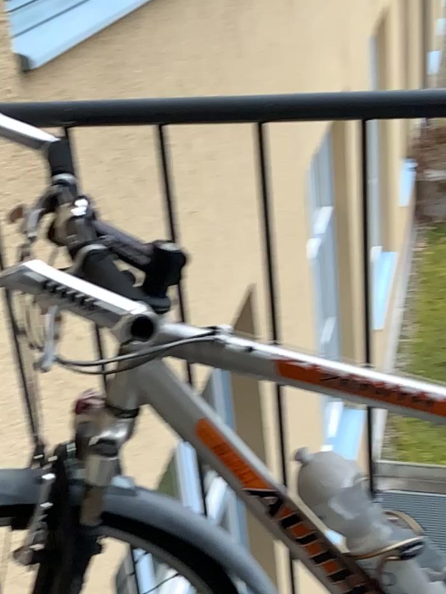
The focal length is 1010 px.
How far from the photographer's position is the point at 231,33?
145 inches

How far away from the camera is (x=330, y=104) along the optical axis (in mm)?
1184

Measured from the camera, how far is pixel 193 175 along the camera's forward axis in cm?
349

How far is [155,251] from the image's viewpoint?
1086 millimetres

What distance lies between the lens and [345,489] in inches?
44.5

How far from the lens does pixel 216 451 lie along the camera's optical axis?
3.73 feet

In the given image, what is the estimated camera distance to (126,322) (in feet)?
2.77

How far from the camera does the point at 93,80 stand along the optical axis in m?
2.56

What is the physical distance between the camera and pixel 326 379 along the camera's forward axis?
1.09 metres

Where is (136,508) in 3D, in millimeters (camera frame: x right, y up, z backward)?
(-100, -244, -1155)

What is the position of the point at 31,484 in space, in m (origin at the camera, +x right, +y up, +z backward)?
(-0.22, -0.21, -1.14)

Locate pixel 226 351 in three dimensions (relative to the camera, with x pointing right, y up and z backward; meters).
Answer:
(0.00, -0.06, -1.06)
